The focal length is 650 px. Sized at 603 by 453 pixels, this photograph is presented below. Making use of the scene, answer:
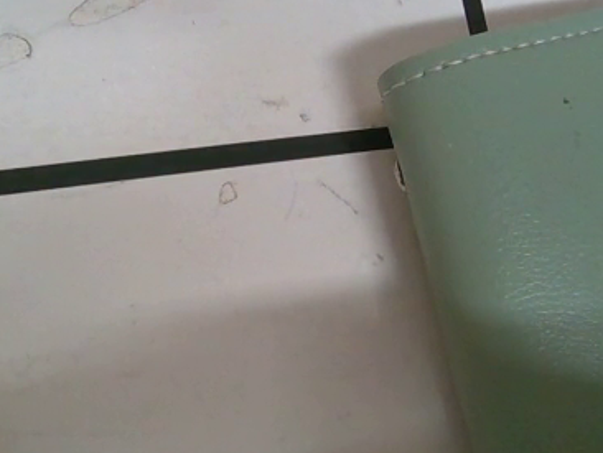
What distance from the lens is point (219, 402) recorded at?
101 millimetres

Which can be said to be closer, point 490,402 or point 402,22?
point 490,402

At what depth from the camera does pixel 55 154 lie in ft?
0.337

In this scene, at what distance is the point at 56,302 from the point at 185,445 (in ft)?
0.097

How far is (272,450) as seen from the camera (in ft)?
0.333

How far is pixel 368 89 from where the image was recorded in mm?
116

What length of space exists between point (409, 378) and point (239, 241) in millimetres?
36

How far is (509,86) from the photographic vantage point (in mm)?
100

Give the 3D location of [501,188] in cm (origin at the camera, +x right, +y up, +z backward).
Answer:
(3.0, 0.6, -9.8)

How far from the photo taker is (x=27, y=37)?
105 mm

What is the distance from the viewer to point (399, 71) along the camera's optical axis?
0.103m

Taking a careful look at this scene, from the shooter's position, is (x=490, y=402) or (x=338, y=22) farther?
(x=338, y=22)

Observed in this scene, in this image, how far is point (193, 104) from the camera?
0.109 metres

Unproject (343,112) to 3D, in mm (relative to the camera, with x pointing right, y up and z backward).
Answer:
(7, 20, -115)

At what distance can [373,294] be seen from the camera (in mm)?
110

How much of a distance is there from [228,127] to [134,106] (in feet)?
0.051

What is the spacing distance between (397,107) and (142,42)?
44mm

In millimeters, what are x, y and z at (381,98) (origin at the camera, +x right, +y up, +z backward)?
(13, 21, -107)

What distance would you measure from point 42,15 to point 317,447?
8.3 centimetres

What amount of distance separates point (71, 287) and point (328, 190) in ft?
0.146
